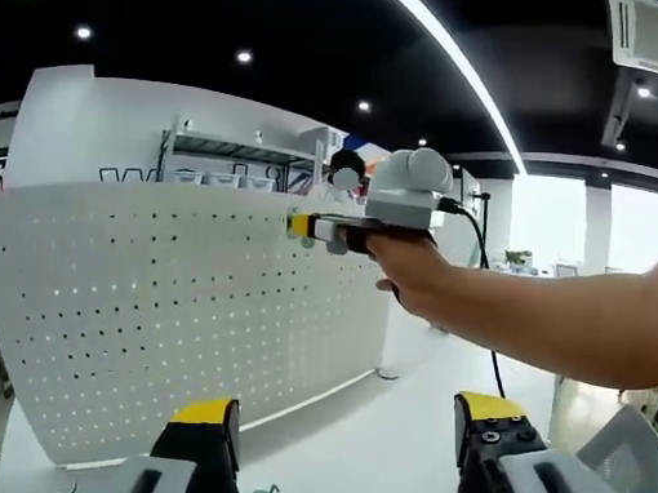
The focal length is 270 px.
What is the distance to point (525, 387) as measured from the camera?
17.92 inches

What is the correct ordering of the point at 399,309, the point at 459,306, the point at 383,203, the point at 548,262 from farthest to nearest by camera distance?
the point at 548,262, the point at 399,309, the point at 383,203, the point at 459,306

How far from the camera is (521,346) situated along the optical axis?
17.6 cm

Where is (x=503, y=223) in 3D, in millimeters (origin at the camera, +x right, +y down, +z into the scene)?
(3450, -525, 4611)

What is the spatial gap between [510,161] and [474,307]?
18.847 feet

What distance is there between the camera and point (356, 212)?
49.3 centimetres

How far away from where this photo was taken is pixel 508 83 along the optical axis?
7.106 feet

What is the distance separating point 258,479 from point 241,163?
9.729ft

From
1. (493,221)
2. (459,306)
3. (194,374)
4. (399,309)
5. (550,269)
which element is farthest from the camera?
(493,221)

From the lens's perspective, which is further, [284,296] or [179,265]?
[284,296]

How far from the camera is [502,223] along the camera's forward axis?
15.163 ft

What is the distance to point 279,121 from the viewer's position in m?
3.060

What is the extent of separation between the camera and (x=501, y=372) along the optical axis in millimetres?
545

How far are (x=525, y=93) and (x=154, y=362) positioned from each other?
378.1cm

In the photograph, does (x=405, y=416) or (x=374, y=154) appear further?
(x=374, y=154)

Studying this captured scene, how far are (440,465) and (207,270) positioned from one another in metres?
0.429

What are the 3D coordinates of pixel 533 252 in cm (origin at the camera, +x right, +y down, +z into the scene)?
(389.3, 1.5, 414.9)

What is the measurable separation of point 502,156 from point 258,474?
5517 mm

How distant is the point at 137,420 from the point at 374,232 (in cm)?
38.2

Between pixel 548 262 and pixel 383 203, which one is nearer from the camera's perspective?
pixel 383 203

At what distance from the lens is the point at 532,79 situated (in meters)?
1.914

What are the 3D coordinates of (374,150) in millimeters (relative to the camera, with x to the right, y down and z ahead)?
(751, -1629, 4356)

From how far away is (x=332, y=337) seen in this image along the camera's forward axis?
482mm
